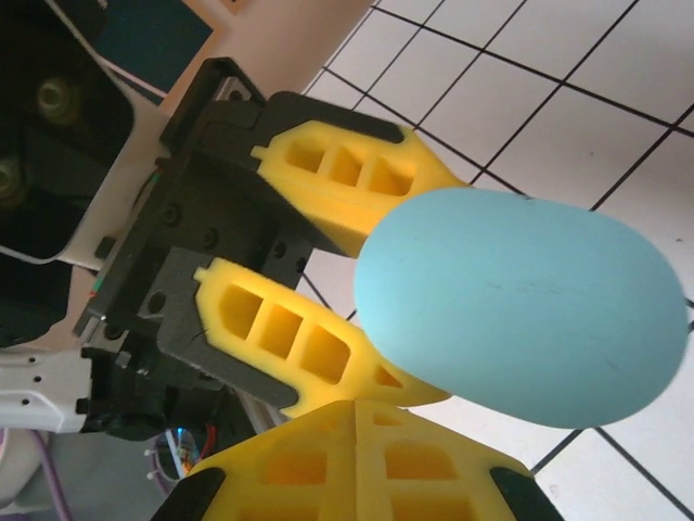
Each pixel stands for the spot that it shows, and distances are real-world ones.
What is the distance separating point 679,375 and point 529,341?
27.3 centimetres

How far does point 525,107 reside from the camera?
0.390m

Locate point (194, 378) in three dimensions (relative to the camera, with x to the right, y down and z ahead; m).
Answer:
(-0.047, 0.035, 0.132)

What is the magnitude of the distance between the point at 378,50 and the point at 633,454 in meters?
0.488

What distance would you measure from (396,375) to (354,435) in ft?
0.073

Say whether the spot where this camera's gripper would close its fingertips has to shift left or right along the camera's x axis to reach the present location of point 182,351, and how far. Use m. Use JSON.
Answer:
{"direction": "left", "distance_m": 0.040}

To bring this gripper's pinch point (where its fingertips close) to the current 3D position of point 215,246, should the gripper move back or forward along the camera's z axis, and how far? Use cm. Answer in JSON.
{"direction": "forward", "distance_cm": 4.1}

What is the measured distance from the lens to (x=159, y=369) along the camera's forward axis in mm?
127

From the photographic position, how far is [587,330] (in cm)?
6.8

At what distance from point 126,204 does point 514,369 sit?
0.368 ft

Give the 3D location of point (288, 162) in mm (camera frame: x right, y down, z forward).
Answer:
(-15, -27, 113)

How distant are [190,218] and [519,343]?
0.096m

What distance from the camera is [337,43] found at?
58.2cm

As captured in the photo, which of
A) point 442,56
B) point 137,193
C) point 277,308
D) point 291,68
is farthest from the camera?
point 291,68

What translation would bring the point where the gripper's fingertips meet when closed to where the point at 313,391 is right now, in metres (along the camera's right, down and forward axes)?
(-0.009, -0.007, 0.001)

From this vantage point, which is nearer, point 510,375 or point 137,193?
point 510,375

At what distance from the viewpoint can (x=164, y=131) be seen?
0.130m

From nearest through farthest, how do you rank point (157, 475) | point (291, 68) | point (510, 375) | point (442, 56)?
point (510, 375)
point (442, 56)
point (157, 475)
point (291, 68)

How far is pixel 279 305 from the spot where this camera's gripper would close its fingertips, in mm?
32

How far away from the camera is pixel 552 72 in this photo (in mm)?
386

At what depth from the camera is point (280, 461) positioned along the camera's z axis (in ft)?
0.232

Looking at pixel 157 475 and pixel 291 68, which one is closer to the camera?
pixel 157 475

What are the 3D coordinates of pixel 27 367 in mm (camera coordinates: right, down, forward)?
(-255, 82, 338)

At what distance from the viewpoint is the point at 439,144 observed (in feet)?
1.411

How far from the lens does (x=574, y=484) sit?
0.279 meters

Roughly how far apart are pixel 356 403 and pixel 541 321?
0.039 metres

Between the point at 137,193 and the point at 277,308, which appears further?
the point at 137,193
